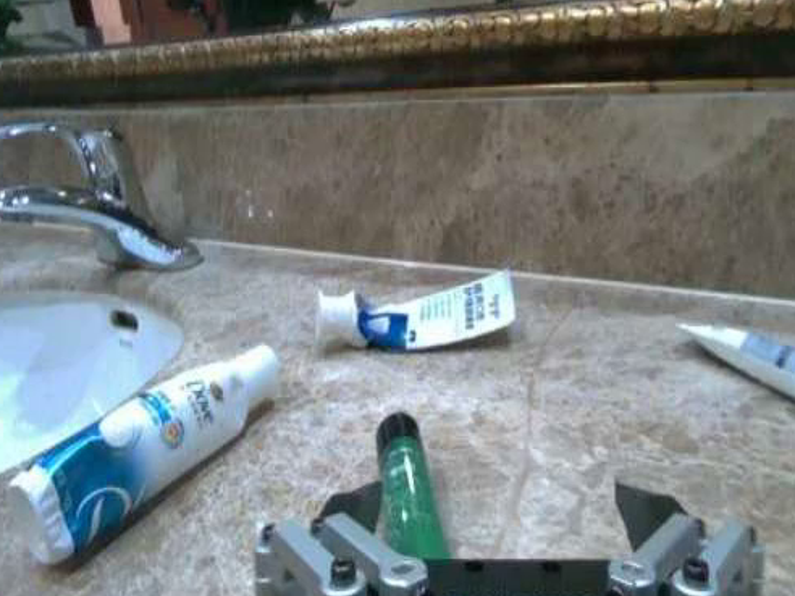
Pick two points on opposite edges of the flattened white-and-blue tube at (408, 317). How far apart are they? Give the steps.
Physical size ≈ 15.1 cm
Opposite edges: (316, 329), (513, 305)
Size in pixels = √((513 − 316)² + (329 − 305)²) = 198 px
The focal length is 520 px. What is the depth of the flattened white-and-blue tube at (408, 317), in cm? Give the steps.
Distance = focal length × physical size ÷ size in pixels = 520 × 15.1 ÷ 198 = 39.7 cm
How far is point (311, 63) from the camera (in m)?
0.530
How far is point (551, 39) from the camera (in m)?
0.430
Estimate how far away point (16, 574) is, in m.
0.246
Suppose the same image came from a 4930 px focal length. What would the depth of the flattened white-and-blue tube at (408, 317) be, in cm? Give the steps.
Distance = focal length × physical size ÷ size in pixels = 4930 × 15.1 ÷ 198 = 376.0 cm
